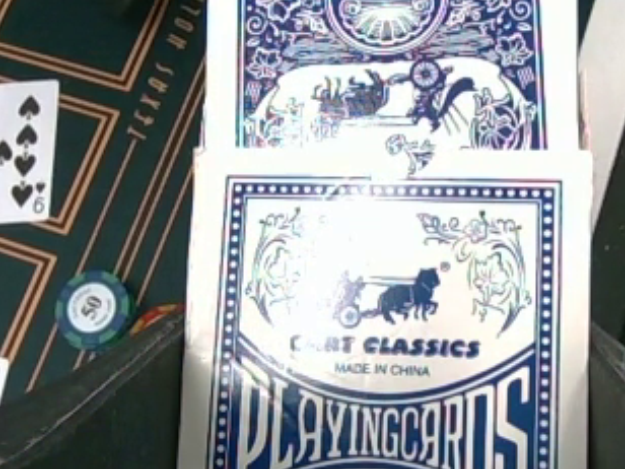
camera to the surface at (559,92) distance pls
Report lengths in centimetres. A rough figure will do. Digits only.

13

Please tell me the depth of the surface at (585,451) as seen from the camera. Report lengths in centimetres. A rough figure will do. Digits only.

12

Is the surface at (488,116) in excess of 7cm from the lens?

yes

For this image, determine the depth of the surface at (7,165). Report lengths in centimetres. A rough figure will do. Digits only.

49

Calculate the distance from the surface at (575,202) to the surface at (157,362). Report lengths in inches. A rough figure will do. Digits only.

3

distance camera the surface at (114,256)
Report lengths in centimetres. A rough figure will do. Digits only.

46

